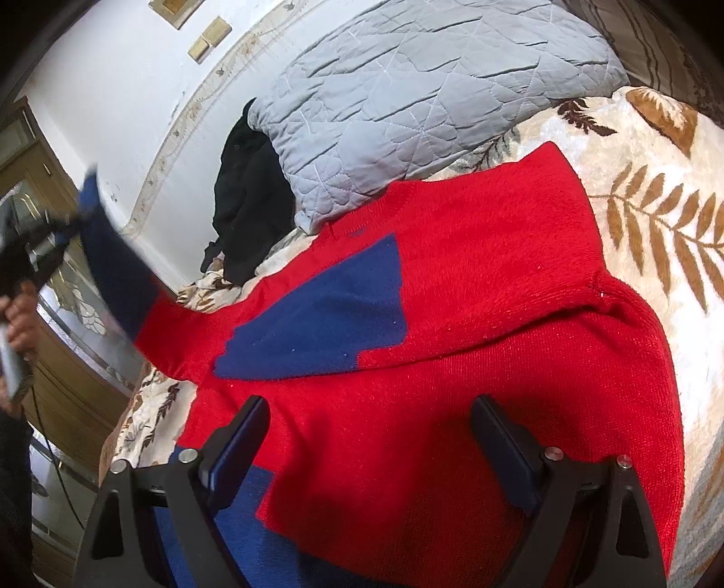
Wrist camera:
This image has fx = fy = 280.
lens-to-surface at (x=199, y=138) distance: 26.7 in
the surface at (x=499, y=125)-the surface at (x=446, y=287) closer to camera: the surface at (x=446, y=287)
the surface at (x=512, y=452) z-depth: 2.8 in
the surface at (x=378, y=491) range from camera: 4.1 in
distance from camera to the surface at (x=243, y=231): 20.1 in
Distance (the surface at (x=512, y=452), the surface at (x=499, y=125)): 12.7 in
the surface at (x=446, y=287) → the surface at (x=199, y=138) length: 40.0 in
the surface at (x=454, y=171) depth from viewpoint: 10.4 in
